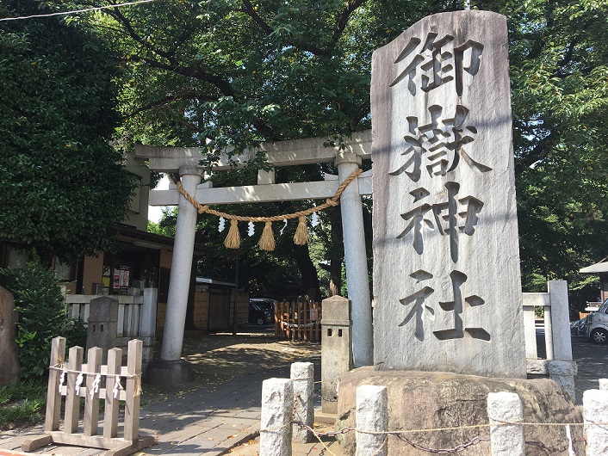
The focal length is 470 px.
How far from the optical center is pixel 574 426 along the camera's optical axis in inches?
168

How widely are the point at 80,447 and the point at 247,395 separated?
11.4 ft

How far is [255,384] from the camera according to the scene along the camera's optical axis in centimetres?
933

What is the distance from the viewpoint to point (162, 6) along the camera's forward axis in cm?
1025

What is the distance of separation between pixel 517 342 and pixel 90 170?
7854mm

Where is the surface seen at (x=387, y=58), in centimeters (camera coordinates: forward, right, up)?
(593, 106, 216)

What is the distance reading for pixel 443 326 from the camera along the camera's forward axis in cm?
496

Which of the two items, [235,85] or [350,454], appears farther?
[235,85]

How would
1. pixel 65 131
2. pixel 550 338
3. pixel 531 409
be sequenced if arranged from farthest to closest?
pixel 65 131 → pixel 550 338 → pixel 531 409

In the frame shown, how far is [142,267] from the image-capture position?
56.1 ft

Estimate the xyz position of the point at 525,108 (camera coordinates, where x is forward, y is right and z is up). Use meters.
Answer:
(8.43, 4.00, 2.15)

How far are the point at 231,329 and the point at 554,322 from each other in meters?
17.2

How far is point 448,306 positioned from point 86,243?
7034mm

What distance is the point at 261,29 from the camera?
10961mm

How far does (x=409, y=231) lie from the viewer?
17.4ft

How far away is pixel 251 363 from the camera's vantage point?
11930mm

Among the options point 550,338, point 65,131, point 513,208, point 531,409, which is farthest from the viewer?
point 65,131

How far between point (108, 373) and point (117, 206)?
5.10 m

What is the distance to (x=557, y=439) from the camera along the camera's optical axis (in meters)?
4.04

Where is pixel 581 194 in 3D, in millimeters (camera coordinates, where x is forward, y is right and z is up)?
(10312, 6124, 731)

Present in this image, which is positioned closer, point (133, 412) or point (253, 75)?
point (133, 412)

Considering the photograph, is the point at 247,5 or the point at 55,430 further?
the point at 247,5

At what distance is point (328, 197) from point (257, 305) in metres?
21.3
